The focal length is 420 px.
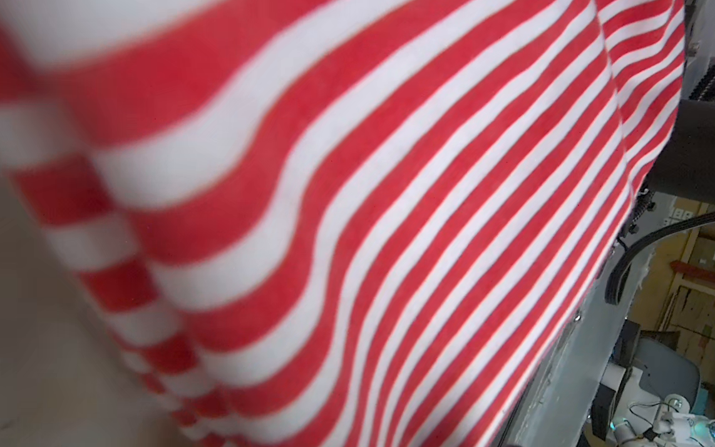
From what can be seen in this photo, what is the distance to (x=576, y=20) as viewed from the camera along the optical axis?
0.312 ft

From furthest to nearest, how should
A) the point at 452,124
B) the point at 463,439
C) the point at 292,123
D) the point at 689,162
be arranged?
the point at 689,162 → the point at 463,439 → the point at 452,124 → the point at 292,123

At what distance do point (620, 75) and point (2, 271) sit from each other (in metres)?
0.151

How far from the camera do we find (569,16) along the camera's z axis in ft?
0.303

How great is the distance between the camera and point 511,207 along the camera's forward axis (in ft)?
0.315

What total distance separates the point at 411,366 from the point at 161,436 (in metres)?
0.047

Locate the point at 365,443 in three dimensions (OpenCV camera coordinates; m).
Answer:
(0.002, 0.038, 0.075)

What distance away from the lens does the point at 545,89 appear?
93 millimetres

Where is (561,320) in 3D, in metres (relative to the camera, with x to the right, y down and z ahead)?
(0.063, 0.028, 0.124)

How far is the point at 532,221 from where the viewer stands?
0.103 metres

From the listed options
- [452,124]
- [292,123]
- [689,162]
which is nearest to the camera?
[292,123]

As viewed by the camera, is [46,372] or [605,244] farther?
[605,244]

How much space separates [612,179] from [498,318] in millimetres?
62

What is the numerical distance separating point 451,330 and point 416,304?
1.6 cm

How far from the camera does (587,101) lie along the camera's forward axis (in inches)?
4.22

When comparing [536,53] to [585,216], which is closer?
[536,53]

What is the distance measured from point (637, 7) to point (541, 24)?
55 millimetres

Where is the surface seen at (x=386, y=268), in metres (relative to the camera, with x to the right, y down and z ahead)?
(0.005, 0.007, 0.072)

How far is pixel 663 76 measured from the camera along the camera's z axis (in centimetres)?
13.5

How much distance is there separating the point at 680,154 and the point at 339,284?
0.309 metres

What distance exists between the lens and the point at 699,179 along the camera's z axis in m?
0.268

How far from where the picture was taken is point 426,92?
6.6cm

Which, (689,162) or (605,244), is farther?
(689,162)
